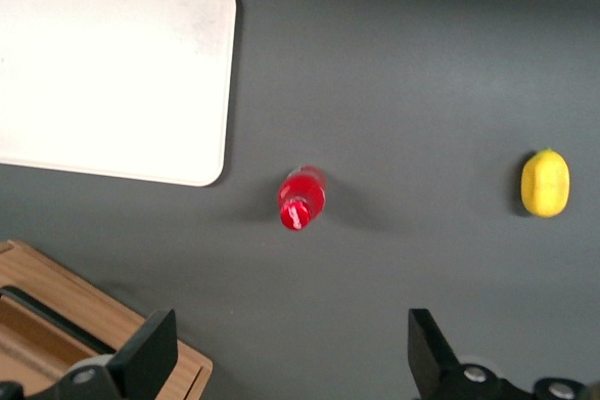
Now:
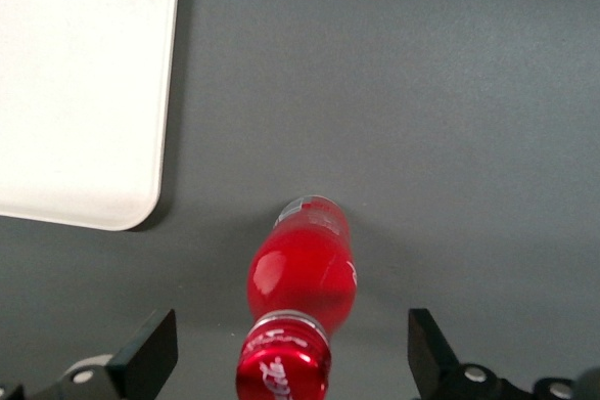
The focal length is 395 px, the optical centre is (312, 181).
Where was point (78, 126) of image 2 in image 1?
[177, 129]
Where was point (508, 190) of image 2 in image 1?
[413, 160]
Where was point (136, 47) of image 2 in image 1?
[209, 86]
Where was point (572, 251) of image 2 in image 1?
[450, 193]
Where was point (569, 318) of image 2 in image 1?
[450, 231]
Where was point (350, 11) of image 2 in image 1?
[324, 65]
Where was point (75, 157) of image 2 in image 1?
[176, 146]
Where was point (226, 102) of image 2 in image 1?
[258, 115]
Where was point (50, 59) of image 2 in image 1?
[162, 93]
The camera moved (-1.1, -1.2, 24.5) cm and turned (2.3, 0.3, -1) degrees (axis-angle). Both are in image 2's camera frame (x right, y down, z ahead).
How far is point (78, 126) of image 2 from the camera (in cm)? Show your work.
Same point in image 1: (177, 129)
Lens distortion: small
Without the rotation = (177, 129) rotated by (-2.3, -0.3, 1) degrees = (176, 143)
Disparity in x = 176 - 78 = 98 px
Pixels from centre = 176 - 312 = -136 px
Depth = (focal length * move right - pixels from centre * move ahead) / disparity = (395 * (-1.1) - (-136) * 24.5) / 98 = (-434.5 - (-3332)) / 98 = 2897.5 / 98 = 29.6 cm
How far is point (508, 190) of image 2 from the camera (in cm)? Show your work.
Same point in image 1: (413, 160)
Lens distortion: small
Without the rotation = (413, 160) rotated by (-2.3, -0.3, 1) degrees = (411, 178)
Disparity in x = 411 - 508 = -97 px
Pixels from centre = 411 - 312 = 99 px
Depth = (focal length * move right - pixels from centre * move ahead) / disparity = (395 * (-1.1) - 99 * 24.5) / (-97) = (-434.5 - 2425.5) / (-97) = -2860 / (-97) = 29.5 cm
